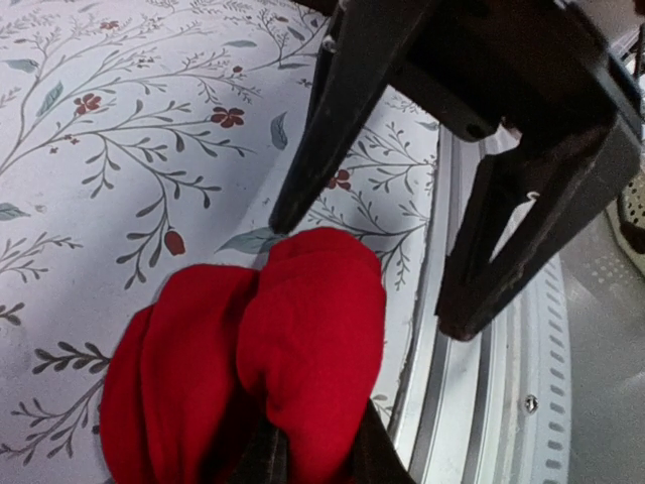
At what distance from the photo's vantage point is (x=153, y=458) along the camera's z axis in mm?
71

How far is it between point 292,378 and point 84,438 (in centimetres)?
6.9

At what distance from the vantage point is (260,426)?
0.071m

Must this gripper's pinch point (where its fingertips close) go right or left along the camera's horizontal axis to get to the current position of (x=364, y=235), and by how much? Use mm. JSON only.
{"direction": "right", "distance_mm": 20}

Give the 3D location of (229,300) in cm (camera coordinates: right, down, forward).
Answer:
(-2.9, 2.0, 10.6)

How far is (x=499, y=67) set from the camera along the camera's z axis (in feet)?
0.278

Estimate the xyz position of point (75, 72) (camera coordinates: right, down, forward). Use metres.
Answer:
(-0.132, -0.090, 0.139)

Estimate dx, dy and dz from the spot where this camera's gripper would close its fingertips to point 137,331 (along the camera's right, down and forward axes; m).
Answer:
(-0.058, -0.022, 0.002)

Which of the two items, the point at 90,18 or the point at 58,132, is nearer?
the point at 58,132

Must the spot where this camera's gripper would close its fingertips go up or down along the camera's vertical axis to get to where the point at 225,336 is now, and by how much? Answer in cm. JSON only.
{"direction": "up", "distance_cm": 2.3}

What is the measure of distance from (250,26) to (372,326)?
238mm

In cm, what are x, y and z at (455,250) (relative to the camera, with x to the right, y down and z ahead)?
(4.4, 0.4, 10.5)

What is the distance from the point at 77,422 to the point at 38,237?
0.217 ft

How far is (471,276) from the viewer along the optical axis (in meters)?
0.093

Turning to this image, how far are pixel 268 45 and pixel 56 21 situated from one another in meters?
0.156

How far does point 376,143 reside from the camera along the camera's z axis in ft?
0.658

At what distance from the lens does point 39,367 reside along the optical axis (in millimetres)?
77

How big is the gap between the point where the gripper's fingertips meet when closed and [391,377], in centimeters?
4.2

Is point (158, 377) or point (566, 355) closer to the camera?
point (158, 377)

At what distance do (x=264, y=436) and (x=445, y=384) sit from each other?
0.095 m

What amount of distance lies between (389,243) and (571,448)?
0.549ft

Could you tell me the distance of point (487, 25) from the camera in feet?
0.241

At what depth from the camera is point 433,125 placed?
248 millimetres

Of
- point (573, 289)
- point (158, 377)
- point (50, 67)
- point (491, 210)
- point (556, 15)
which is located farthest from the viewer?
point (573, 289)

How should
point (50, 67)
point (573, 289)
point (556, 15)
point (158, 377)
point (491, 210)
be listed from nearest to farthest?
point (556, 15) < point (158, 377) < point (491, 210) < point (50, 67) < point (573, 289)

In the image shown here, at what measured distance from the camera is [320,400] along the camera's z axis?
0.071 meters
